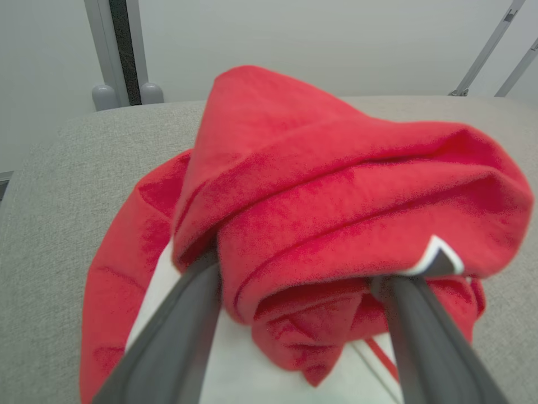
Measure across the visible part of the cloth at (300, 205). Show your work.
Physical size ≈ 11.7 cm
Endpoints: (292, 79), (313, 384)
Size in the image = √((313 - 292)² + (384 - 79)²) = 306 px
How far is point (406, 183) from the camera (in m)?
0.080
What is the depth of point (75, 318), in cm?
14.5
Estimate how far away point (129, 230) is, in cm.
13.5
